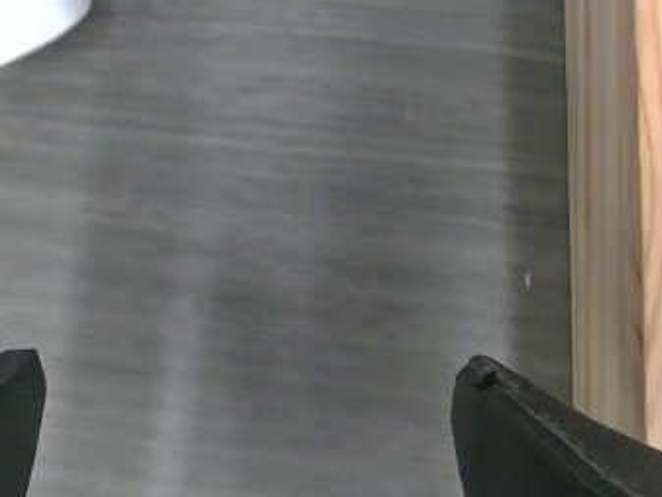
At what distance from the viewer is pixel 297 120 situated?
0.646 ft

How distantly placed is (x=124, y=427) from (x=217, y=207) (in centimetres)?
5.6

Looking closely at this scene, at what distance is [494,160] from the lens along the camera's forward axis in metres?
0.196

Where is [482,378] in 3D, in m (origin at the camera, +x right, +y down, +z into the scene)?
(0.024, 0.021, 0.137)

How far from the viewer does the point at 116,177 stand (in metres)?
0.197

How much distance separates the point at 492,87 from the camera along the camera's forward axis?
0.644ft

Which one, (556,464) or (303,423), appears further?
(303,423)

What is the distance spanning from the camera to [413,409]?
195 millimetres

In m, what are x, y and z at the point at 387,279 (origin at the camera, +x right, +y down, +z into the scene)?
(0.013, 0.007, 0.196)

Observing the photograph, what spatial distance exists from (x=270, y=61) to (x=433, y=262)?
0.195 feet

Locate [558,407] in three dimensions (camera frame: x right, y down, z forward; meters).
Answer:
(0.031, 0.022, 0.119)

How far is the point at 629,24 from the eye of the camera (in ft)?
0.496

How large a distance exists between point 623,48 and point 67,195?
0.123 m

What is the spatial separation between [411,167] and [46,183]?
0.086 m

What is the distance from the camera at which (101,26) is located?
0.198 m

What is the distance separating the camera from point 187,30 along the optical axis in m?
0.197

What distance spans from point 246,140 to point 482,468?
9.7 cm

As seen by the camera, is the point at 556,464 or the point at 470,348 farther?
the point at 470,348

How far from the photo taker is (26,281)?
0.646ft

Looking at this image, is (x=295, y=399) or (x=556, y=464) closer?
(x=556, y=464)
